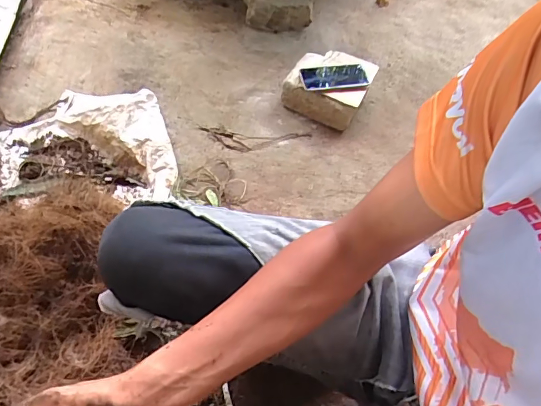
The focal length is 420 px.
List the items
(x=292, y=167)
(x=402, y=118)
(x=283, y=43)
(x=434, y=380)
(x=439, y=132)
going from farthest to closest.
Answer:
(x=283, y=43) → (x=402, y=118) → (x=292, y=167) → (x=434, y=380) → (x=439, y=132)

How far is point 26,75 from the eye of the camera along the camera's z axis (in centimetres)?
106.0

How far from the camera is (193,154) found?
99.6 centimetres

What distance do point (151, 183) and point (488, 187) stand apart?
2.504 ft

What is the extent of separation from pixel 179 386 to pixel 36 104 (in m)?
0.920

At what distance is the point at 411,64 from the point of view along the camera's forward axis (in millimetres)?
1210

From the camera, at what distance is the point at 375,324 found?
0.485 meters

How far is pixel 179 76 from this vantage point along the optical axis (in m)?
1.126

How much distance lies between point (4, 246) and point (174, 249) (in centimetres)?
46.1

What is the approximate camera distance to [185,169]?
3.180 feet

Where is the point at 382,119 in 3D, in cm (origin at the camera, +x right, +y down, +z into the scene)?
(29.4, -22.0, 111.3)

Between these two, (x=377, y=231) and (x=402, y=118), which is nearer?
(x=377, y=231)

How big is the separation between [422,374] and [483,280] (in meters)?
0.142

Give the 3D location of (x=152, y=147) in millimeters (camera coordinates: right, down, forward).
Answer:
(-261, -123, 936)

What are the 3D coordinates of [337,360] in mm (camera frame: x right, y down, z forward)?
(78, 183, 493)

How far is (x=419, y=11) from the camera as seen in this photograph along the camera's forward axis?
1323 millimetres

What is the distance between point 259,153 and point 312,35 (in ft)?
1.650

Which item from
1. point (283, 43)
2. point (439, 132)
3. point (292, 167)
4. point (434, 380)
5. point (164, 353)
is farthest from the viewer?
point (283, 43)

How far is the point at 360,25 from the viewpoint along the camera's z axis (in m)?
1.320

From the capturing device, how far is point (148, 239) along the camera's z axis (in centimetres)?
42.2

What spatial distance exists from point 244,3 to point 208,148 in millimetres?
545

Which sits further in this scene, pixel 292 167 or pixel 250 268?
pixel 292 167

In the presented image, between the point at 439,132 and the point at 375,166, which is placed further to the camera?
the point at 375,166
